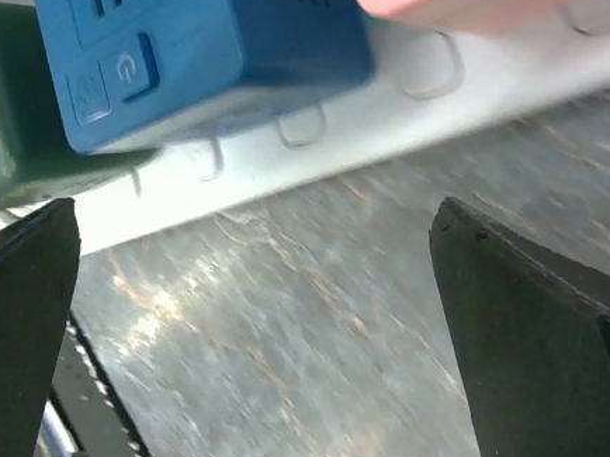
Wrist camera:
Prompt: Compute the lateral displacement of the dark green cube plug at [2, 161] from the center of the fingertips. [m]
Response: Close to 0.072 meters to the left.

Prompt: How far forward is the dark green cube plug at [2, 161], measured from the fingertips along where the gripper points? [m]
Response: 0.023 meters.

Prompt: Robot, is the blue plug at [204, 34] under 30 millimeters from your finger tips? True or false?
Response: false

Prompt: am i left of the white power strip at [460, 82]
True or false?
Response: true

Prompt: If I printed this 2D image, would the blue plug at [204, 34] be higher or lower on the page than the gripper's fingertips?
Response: The blue plug at [204, 34] is higher in the 2D image.

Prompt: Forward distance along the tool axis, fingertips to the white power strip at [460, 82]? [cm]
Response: About 2.6 centimeters.

